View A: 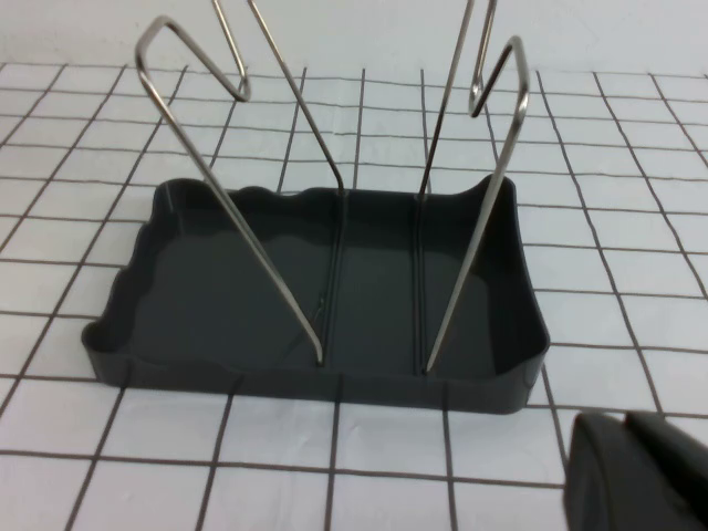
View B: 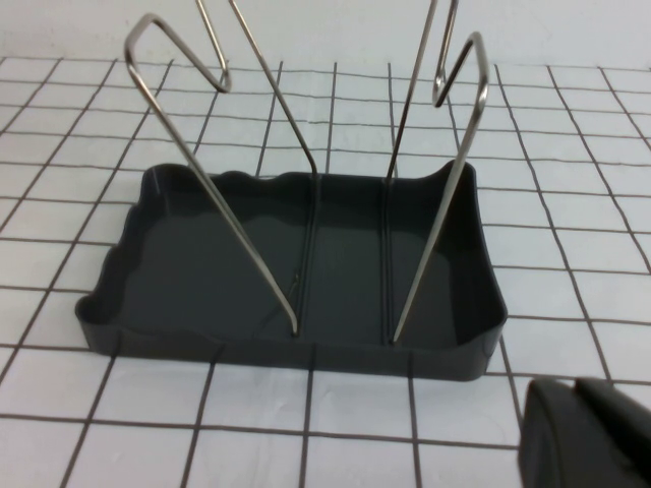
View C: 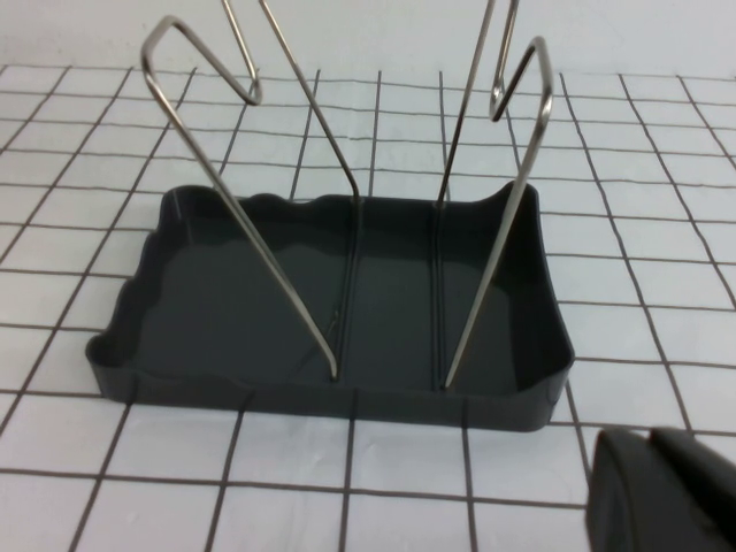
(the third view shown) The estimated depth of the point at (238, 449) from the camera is thirty centimetres.
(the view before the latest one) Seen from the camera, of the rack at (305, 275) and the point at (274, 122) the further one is the point at (274, 122).
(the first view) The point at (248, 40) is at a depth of fifty-five centimetres.
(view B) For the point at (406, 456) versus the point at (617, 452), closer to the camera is the point at (617, 452).
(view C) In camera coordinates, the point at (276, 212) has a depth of forty-one centimetres.
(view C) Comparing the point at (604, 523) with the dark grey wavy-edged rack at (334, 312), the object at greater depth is the dark grey wavy-edged rack at (334, 312).
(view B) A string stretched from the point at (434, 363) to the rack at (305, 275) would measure ten centimetres.
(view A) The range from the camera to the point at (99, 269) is thirty-seven centimetres.
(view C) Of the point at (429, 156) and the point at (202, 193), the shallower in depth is the point at (202, 193).
